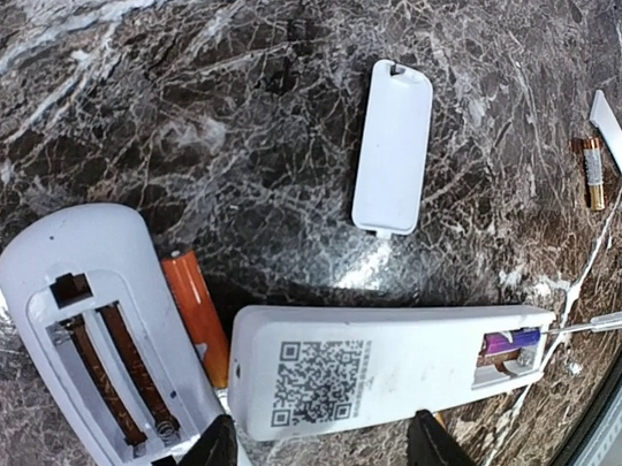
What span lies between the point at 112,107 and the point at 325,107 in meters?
0.07

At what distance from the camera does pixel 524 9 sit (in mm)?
163

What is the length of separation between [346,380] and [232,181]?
0.219 feet

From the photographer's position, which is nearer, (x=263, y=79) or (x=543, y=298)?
(x=263, y=79)

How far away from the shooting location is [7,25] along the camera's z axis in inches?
3.23

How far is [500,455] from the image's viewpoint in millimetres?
190

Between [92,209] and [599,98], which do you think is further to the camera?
[599,98]

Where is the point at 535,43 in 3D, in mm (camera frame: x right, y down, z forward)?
(117, -98, 166)

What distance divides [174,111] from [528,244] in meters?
0.17

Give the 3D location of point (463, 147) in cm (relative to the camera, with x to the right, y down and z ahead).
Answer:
(6.2, -3.4, 15.0)

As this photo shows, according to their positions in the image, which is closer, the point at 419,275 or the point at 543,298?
the point at 419,275

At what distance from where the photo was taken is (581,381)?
22.0cm

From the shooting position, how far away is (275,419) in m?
0.10

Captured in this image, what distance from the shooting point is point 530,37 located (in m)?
0.17

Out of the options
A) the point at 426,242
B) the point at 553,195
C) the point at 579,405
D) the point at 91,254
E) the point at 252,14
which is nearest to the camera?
the point at 91,254

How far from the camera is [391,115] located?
0.13 metres

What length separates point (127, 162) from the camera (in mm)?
103

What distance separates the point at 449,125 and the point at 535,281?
96mm

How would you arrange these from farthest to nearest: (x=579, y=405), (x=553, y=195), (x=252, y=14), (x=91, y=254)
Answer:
(x=579, y=405) > (x=553, y=195) > (x=252, y=14) > (x=91, y=254)

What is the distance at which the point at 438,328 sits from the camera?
0.398ft

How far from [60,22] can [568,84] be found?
0.24 meters

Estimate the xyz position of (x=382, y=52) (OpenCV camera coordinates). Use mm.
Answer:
(26, -65, 132)
